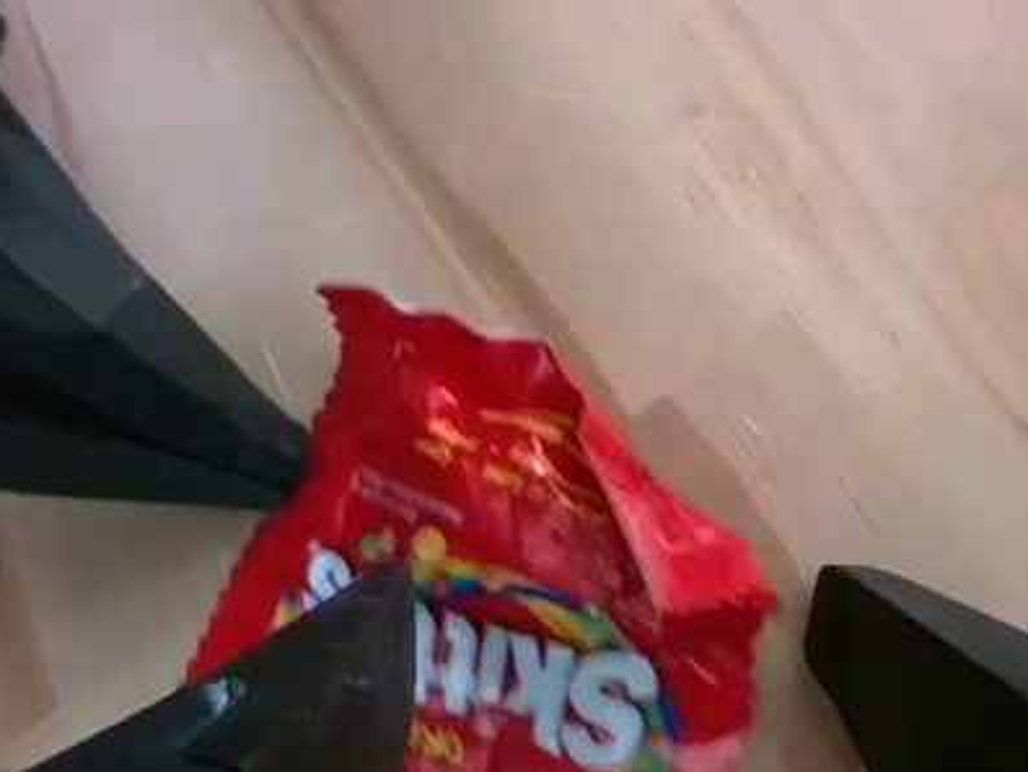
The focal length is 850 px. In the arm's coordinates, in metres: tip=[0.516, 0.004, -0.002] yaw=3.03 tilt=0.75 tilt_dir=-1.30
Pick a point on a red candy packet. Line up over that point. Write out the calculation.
Red candy packet: at (596, 594)
Spot straight below the gripper: (644, 603)
Error right in the picture: about -0.003 m
Error up in the picture: about -0.001 m
Picture right, in the arm's axes = (cos(yaw), sin(yaw)) = (cos(3.03), sin(3.03)) = (-0.994, 0.111)
Picture up, in the arm's axes = (-sin(yaw), cos(yaw)) = (-0.111, -0.994)
Move = error right * picture right + error up * picture up = -0.003 * (-0.994, 0.111) + (-0.001) * (-0.111, -0.994) = (0.003, 0.001) m
Target = tip + move = (0.516, 0.004) + (0.003, 0.001) = (0.519, 0.005) m
Length of the move = sqrt(0.003^2 + 0.001^2) = 0.003 m
Lined up before moving (within 0.02 m)? 0.003 < 0.02, so yes
